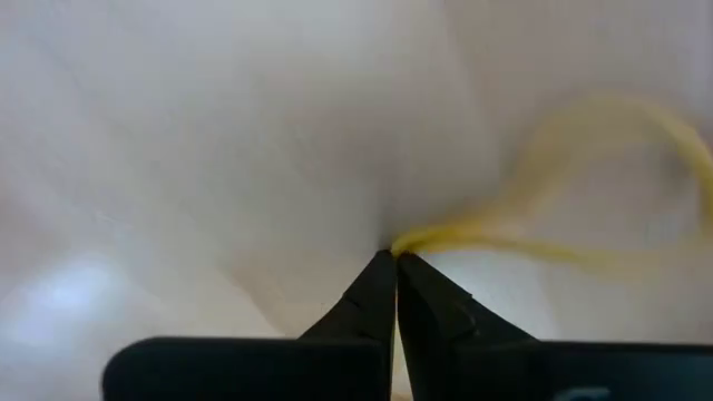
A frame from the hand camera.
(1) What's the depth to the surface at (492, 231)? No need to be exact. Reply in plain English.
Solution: The surface at (492, 231) lies at roughly 4 inches from the camera.
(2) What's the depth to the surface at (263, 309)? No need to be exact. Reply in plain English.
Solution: The surface at (263, 309) lies at roughly 5 inches from the camera.
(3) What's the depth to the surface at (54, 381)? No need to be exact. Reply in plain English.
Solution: The surface at (54, 381) lies at roughly 7 inches from the camera.
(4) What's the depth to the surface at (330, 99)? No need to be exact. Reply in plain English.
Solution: The surface at (330, 99) lies at roughly 3 inches from the camera.
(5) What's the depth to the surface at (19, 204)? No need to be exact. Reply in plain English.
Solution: The surface at (19, 204) lies at roughly 5 inches from the camera.
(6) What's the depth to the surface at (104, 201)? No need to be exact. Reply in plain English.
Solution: The surface at (104, 201) lies at roughly 4 inches from the camera.
